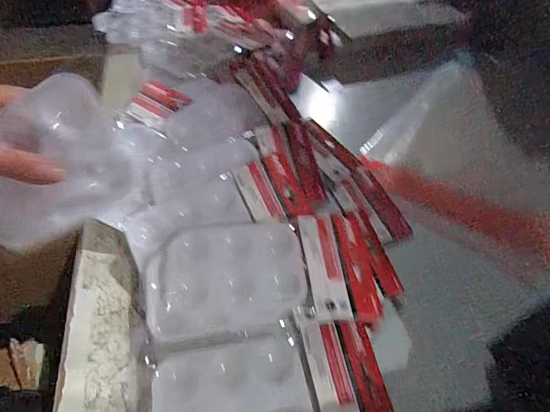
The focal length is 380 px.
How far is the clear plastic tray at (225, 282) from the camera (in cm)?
35.0
